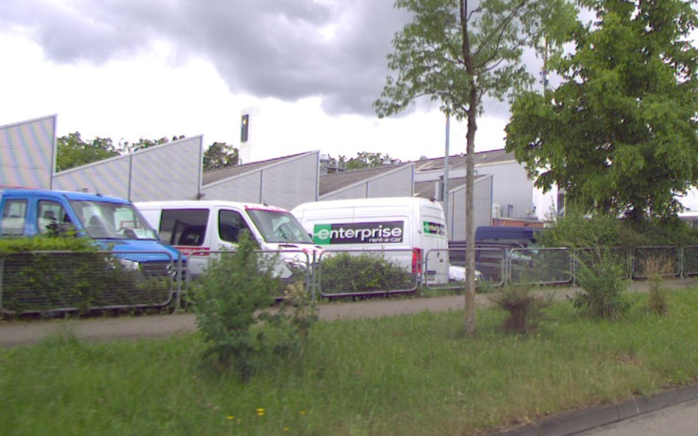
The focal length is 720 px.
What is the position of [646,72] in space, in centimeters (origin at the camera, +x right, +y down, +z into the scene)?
(873, -411, 2054)

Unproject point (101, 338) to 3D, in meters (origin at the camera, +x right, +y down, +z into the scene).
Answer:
(-2.73, 1.29, 8.13)

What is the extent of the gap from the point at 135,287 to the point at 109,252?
189 cm

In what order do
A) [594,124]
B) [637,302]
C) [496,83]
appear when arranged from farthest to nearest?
[594,124] > [637,302] > [496,83]

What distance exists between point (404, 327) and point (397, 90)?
2.71 m

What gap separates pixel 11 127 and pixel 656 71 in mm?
35485

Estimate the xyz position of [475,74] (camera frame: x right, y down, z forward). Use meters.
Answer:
(1.52, -1.65, 8.51)

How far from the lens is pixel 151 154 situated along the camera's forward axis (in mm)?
46263

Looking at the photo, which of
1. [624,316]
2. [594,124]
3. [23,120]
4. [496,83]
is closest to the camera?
[496,83]

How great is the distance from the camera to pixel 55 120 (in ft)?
142

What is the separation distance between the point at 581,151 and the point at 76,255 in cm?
1502

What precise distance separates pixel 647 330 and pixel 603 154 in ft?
44.3

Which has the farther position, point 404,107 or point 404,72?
point 404,107

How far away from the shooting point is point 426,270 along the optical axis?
14.0 meters

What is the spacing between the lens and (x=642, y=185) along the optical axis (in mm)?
19174

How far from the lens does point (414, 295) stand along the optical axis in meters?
13.9

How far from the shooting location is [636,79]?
21.1 m

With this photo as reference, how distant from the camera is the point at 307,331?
7.30m

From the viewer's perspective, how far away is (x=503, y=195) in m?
74.0

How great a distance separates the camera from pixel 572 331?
8.12 metres

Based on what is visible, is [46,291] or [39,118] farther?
[39,118]

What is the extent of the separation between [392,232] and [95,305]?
8.24 meters

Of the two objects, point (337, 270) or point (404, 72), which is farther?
point (337, 270)
